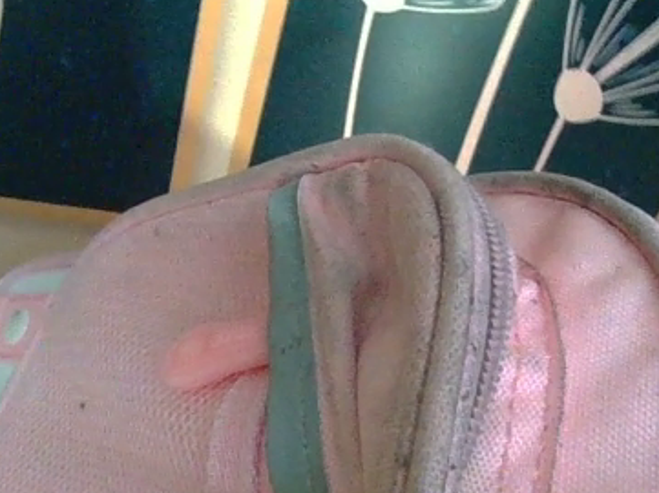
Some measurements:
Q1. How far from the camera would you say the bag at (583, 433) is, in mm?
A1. About 105 mm.

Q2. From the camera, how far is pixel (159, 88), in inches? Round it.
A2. About 16 in.

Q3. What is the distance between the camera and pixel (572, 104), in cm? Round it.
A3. About 46 cm.

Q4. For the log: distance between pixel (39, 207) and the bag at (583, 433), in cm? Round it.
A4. About 40 cm.

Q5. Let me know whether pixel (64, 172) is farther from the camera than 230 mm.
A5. Yes.

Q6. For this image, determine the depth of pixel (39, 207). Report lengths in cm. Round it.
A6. About 44 cm.

